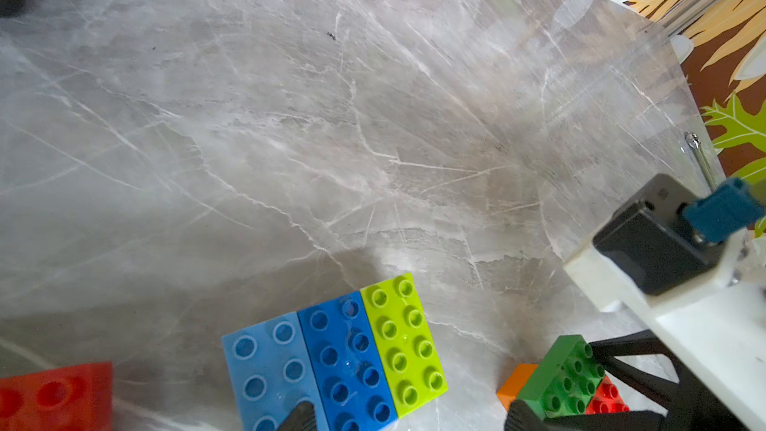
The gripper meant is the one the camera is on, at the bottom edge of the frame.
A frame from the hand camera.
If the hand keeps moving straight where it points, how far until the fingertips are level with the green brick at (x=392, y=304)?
72 millimetres.
